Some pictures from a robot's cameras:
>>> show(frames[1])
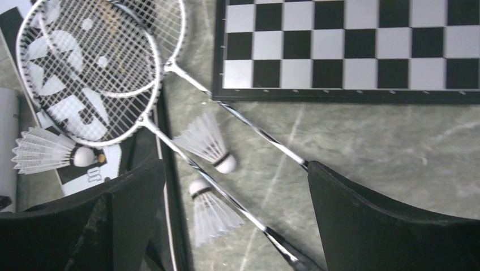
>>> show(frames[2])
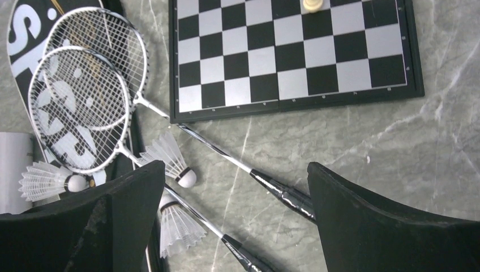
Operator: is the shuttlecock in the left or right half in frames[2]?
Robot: left
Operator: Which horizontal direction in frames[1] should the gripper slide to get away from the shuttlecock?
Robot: right
